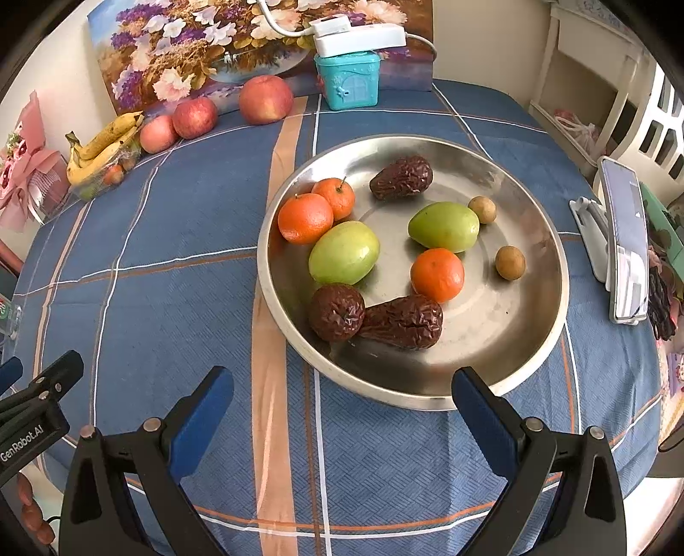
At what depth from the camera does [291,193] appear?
0.19 m

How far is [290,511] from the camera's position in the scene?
122 millimetres

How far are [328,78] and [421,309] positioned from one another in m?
0.31

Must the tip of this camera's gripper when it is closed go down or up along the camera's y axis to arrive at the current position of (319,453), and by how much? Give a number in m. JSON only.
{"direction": "down", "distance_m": 0.061}

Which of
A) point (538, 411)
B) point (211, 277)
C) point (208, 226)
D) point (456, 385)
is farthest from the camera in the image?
point (208, 226)

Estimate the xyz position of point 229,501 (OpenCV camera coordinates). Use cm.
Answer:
(-7.6, 14.1, 12.4)

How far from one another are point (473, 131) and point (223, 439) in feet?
1.36

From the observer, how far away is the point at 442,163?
21.3 centimetres

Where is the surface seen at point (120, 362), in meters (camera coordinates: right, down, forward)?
(-0.204, 0.063, 0.172)

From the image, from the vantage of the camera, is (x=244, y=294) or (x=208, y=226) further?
(x=208, y=226)

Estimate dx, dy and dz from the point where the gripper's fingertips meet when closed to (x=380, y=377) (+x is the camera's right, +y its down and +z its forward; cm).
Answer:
(2.0, 1.0, 0.9)

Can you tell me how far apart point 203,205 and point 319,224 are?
0.15 meters

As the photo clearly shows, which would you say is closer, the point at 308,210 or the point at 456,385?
the point at 456,385

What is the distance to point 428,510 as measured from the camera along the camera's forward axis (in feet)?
0.38

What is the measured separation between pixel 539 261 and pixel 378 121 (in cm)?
24.2

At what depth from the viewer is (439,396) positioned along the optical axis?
0.12 meters

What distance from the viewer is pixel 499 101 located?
0.32m

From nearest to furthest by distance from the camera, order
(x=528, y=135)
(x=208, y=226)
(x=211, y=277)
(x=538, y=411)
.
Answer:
(x=538, y=411)
(x=211, y=277)
(x=208, y=226)
(x=528, y=135)

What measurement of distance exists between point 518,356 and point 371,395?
0.10m

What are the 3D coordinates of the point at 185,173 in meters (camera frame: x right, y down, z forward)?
(-0.198, -0.154, 0.265)

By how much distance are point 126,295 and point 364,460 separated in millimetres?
261

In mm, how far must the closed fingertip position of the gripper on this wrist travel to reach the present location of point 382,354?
41

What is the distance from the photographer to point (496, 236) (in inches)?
7.57

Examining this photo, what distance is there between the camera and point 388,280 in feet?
0.61

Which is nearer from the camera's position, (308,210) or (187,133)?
(308,210)

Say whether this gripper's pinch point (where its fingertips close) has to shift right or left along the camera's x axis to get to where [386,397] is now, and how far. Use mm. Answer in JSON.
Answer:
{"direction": "right", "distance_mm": 22}

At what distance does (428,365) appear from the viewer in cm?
15.5
